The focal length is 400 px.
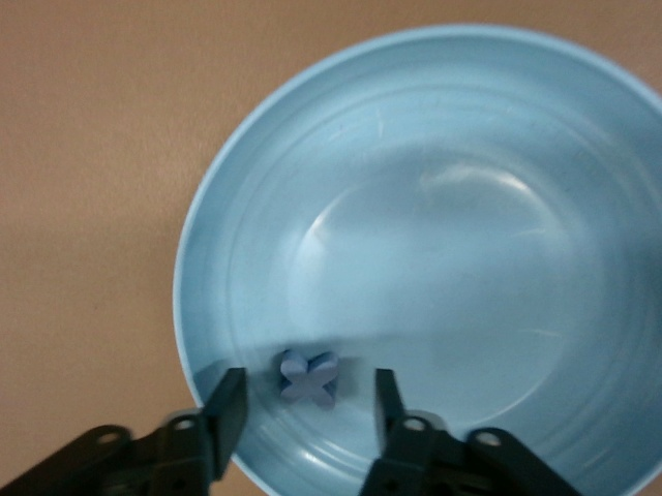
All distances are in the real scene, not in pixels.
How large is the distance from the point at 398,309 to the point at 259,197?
73mm

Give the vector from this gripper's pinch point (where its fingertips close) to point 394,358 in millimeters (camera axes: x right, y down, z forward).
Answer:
(36, -17, 7)

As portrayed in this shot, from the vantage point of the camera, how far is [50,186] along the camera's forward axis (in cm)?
17.2

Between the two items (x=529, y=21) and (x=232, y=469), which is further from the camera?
(x=232, y=469)

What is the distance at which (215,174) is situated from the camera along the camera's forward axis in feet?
0.453

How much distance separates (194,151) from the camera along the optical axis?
0.542 feet

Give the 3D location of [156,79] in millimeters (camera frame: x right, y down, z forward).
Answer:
(-72, -70, 161)

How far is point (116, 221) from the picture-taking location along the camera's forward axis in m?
0.173

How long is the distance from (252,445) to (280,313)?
0.183ft

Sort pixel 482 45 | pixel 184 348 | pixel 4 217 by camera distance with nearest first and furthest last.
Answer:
1. pixel 482 45
2. pixel 184 348
3. pixel 4 217

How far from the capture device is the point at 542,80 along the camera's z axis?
0.442 feet

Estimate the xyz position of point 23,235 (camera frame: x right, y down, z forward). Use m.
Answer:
(-0.139, -0.008, 0.177)

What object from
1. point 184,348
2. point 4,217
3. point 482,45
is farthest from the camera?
point 4,217

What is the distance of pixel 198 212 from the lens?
0.463ft

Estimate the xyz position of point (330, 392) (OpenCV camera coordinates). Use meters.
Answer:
(-0.002, 0.059, 0.170)

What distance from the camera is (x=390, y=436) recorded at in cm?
11.1

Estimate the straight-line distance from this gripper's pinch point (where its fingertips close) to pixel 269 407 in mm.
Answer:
21

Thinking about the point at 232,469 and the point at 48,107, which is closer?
the point at 48,107

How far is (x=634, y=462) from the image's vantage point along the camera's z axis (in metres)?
0.152

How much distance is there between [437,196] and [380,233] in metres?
0.026

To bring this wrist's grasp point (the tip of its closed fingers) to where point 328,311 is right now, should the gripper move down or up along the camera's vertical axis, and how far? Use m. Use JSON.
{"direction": "up", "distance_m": 0.037}

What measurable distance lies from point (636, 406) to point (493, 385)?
0.053 m

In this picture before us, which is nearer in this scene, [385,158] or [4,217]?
[385,158]

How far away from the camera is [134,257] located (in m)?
0.176

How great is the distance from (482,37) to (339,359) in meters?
0.131

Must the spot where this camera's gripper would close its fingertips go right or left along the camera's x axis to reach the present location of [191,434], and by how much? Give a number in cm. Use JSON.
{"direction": "left", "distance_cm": 2.9}

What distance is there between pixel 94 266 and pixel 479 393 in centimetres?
17.8
